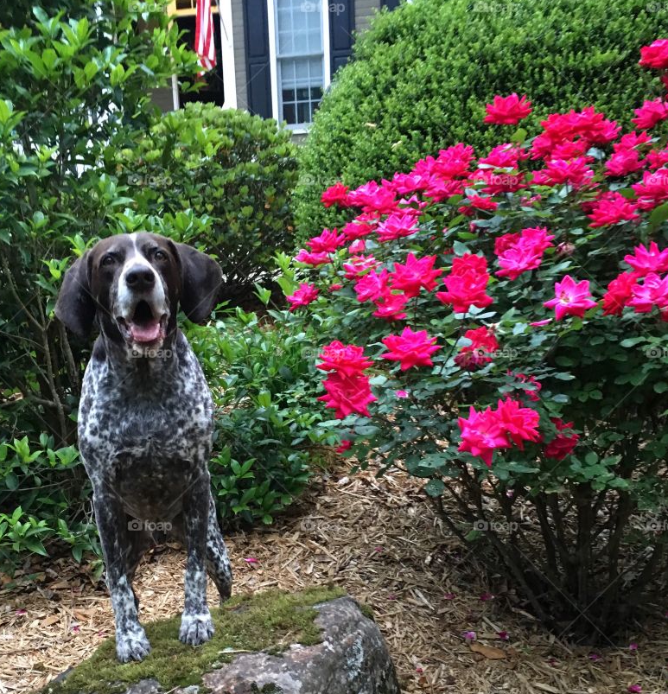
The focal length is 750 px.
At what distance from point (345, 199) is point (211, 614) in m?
1.99

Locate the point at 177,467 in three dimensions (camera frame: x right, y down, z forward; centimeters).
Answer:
(-50, 38, 239)

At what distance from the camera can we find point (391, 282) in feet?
9.63

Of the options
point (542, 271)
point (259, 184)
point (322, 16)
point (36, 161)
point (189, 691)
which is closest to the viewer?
point (189, 691)

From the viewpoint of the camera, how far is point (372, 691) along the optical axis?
2.46m

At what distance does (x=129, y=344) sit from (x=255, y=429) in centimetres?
209

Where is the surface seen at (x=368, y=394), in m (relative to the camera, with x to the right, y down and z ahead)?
(0.12, 0.16, 2.53)

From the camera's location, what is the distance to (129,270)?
206cm

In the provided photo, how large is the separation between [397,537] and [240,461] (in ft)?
3.15

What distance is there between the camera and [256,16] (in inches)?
506

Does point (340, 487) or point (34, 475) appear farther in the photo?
point (340, 487)

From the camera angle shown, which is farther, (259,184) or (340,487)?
(259,184)

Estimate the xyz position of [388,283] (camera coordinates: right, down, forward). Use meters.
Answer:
(0.22, -0.25, 3.02)

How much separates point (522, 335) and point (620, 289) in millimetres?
386

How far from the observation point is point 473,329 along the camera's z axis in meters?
2.61

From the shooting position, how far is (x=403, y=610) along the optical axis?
356 cm

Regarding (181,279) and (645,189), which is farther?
(645,189)

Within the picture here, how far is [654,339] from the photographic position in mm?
2522

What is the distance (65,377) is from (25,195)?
1.02 metres

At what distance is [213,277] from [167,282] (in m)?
0.23

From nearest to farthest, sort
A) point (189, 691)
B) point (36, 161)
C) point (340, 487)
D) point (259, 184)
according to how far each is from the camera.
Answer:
point (189, 691) → point (36, 161) → point (340, 487) → point (259, 184)

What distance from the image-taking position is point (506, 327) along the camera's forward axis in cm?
259

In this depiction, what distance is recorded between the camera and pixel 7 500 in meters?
4.02
